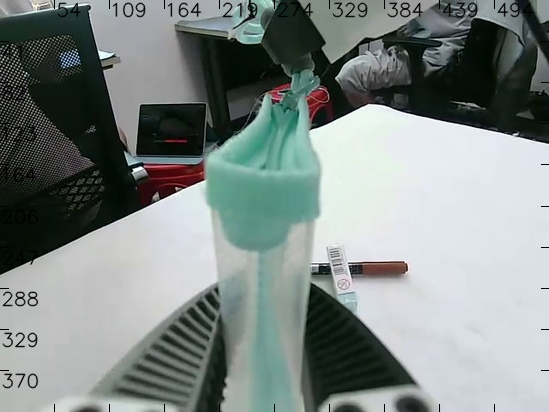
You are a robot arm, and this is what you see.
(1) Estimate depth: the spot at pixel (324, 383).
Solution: 3.5 in
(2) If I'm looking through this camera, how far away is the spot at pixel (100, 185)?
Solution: 30.5 in
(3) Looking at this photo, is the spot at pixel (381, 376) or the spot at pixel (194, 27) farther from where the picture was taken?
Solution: the spot at pixel (194, 27)
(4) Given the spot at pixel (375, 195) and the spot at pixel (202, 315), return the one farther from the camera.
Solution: the spot at pixel (375, 195)
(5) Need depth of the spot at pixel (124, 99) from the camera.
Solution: 88.3 in
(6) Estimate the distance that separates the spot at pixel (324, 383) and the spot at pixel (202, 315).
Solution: 1.4 in
